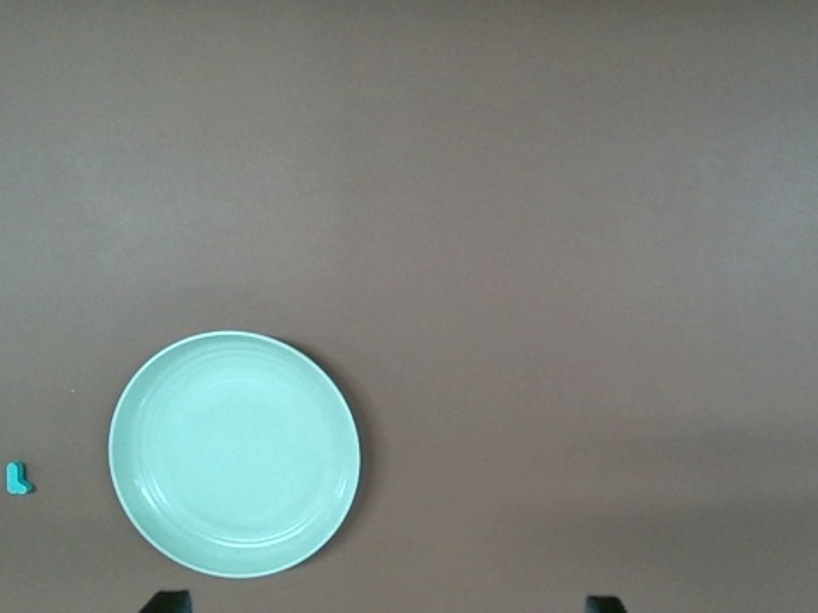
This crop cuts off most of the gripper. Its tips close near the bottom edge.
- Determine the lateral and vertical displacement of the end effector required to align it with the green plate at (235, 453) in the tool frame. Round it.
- 15 centimeters to the left, then 5 centimeters down
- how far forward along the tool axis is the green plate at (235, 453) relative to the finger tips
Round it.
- ~38 centimeters
